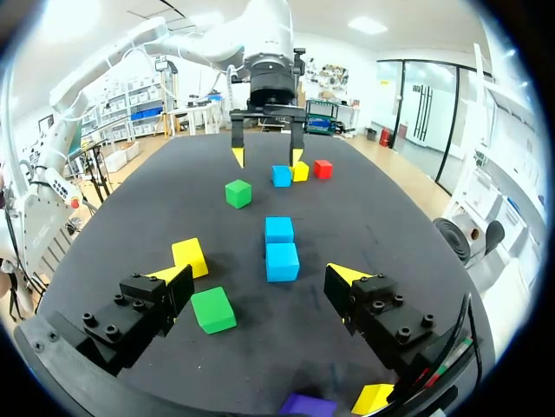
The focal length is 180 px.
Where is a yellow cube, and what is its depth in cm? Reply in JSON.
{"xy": [187, 254], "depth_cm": 16.5}
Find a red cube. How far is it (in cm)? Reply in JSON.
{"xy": [323, 167], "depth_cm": 36.0}
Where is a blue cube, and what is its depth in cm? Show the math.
Location: (282, 260)
Opposite edges: (266, 262), (298, 262)
Apparent span = 298 - 266 = 32 px
Physical span ~ 3.1 cm
Distance = focal length * physical span / apparent span = 180 * 3.1 / 32 = 17.4 cm
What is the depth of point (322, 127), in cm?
383.3
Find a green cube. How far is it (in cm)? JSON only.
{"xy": [212, 308], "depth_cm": 12.3}
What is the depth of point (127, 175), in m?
2.05
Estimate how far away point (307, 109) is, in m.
3.71
